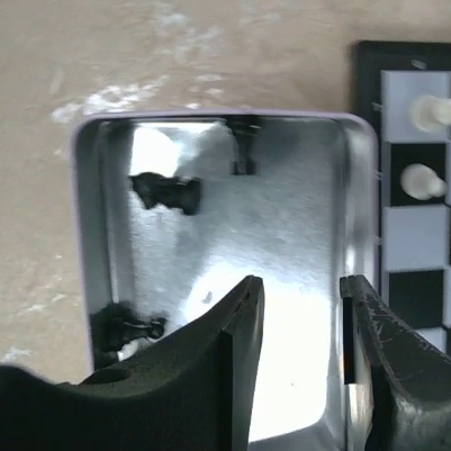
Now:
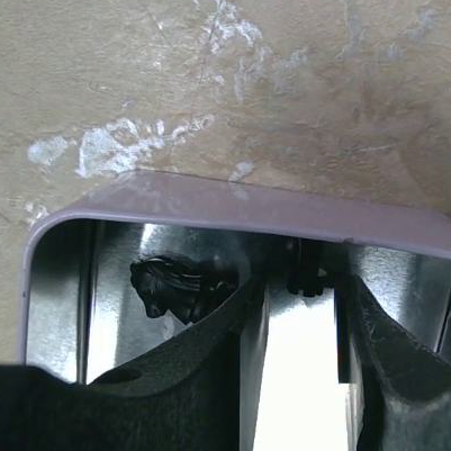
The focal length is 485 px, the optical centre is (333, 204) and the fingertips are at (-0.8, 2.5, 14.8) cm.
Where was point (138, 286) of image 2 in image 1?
[137, 190]
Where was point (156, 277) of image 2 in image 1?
[147, 181]
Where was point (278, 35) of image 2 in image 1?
[198, 18]
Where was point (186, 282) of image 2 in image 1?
[165, 181]
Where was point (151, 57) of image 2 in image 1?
[120, 44]
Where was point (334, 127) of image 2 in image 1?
[246, 71]
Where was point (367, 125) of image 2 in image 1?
[267, 67]
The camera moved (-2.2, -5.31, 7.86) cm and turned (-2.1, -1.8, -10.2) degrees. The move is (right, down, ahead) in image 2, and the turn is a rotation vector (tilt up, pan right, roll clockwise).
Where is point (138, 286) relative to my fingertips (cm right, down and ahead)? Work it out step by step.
Same point in image 1: (137, 190)
Lens distortion: small
Corrected for the turn = (137, 190) rotated by (2.1, 1.8, 10.2) degrees = (161, 140)
Disparity in y = 140 - 286 = -146 px
Pixels from centre = 140 - 204 = -64 px
Depth = (focal length * move down - pixels from centre * move ahead) / disparity = (485 * (-5.31) - (-64) * 7.86) / (-146) = (-2575.35 - (-503.04)) / (-146) = -2072.31 / (-146) = 14.2 cm
Right of the camera = (x - centre x) * depth / focal length = (138 - 333) * 14.2 / 485 = -5.7 cm
Down from the camera = (y - centre y) * depth / focal length = (286 - 204) * 14.2 / 485 = 2.4 cm
From the fingertips = (right, down, depth) - fingertips = (-5.7, 2.4, 14.2) - (-0.8, 2.5, 14.8) = (-4.9, -0.1, -0.6) cm
Between the fingers? maybe
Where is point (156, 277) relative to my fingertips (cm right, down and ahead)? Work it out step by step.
Same point in image 1: (147, 181)
Lens distortion: small
Corrected for the turn = (147, 181) rotated by (2.1, 1.8, 10.2) degrees = (172, 133)
Disparity in y = 133 - 277 = -144 px
Pixels from centre = 133 - 204 = -71 px
Depth = (focal length * move down - pixels from centre * move ahead) / disparity = (485 * (-5.31) - (-71) * 7.86) / (-144) = (-2575.35 - (-558.06)) / (-144) = -2017.29 / (-144) = 14.0 cm
Right of the camera = (x - centre x) * depth / focal length = (156 - 333) * 14.0 / 485 = -5.1 cm
Down from the camera = (y - centre y) * depth / focal length = (277 - 204) * 14.0 / 485 = 2.1 cm
From the fingertips = (right, down, depth) - fingertips = (-5.1, 2.1, 14.0) - (-0.8, 2.5, 14.8) = (-4.3, -0.4, -0.8) cm
Between the fingers? maybe
